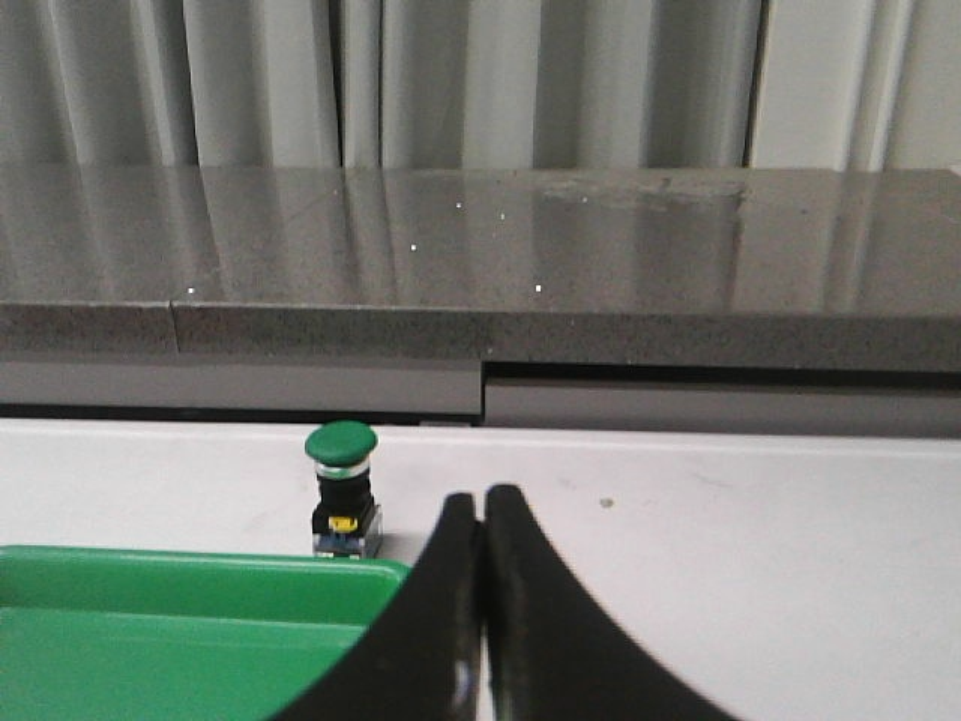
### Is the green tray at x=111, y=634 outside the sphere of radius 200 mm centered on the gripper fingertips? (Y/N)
Y

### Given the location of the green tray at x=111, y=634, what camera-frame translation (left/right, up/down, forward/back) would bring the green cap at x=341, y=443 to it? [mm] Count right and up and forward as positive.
(-110, -91, -21)

